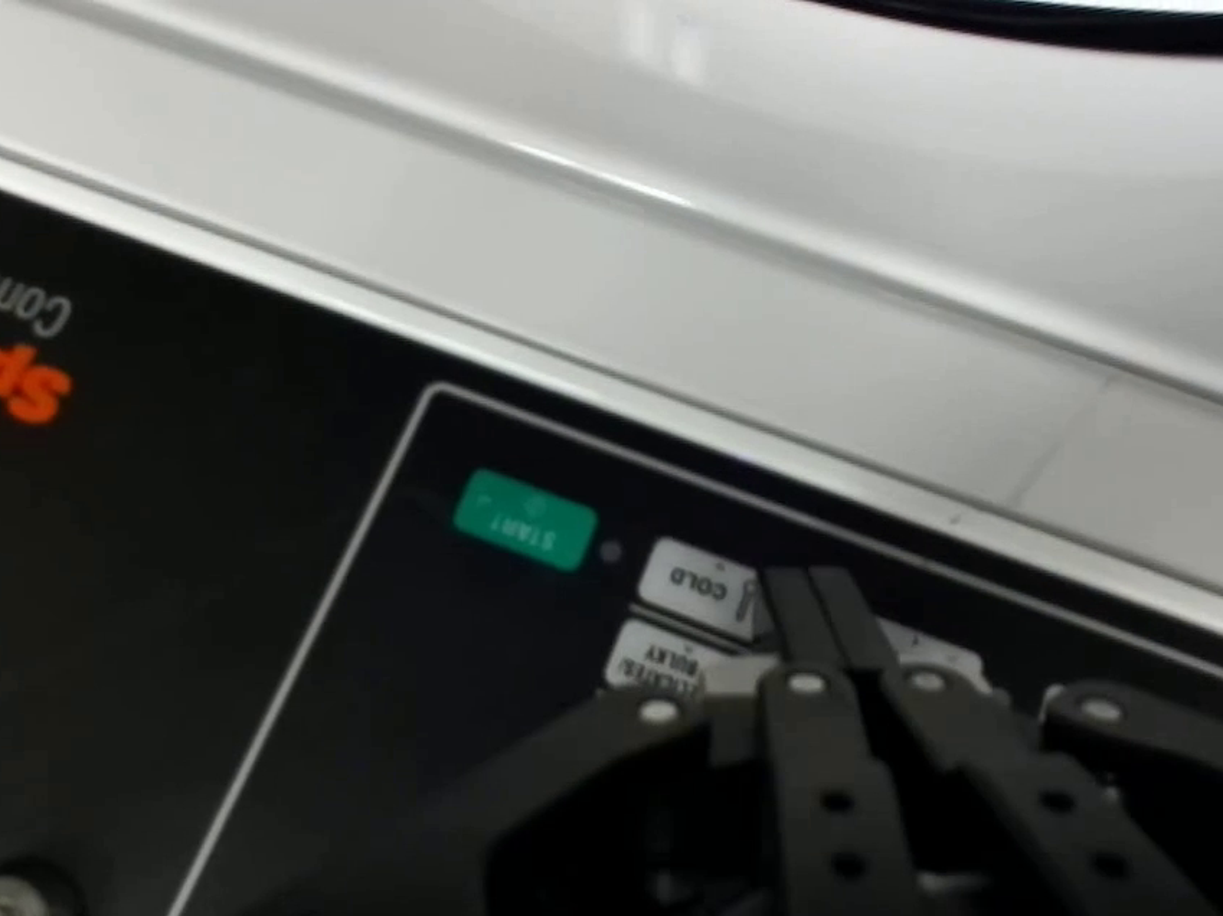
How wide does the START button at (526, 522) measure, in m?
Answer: 0.013 m
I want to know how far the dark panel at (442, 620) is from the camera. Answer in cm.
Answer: 17.9 cm
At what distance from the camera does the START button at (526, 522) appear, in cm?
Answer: 18.6 cm
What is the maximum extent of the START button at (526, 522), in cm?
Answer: 2.5 cm
